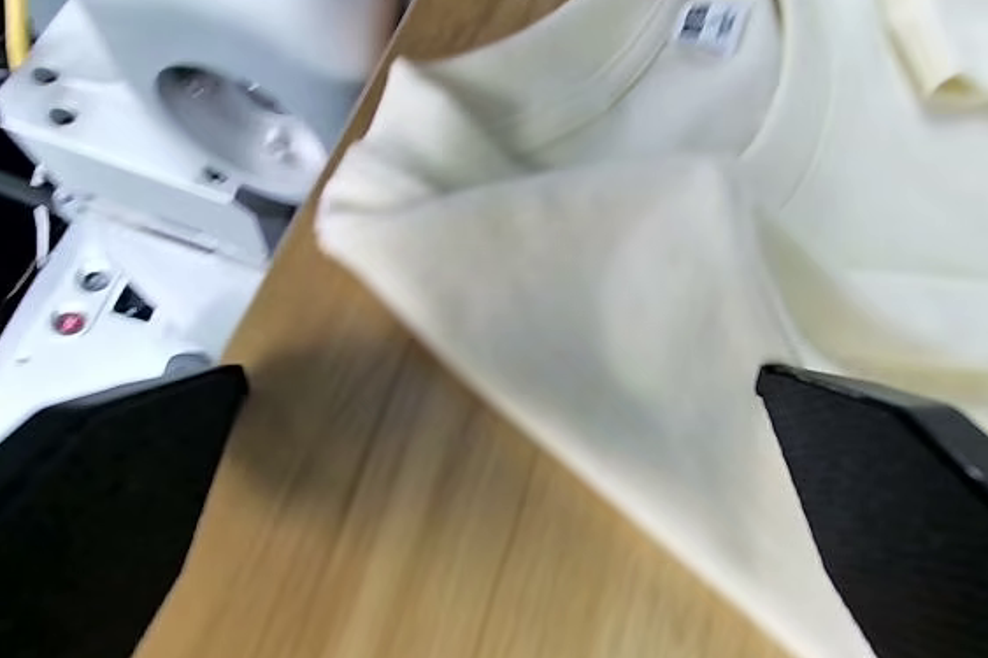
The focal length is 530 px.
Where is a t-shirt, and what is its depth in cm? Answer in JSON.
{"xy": [655, 179], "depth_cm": 13.0}
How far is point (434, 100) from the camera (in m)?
0.114
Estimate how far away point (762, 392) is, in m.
0.104
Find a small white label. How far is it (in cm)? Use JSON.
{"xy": [709, 28], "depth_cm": 14.9}
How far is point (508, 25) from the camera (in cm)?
13.2
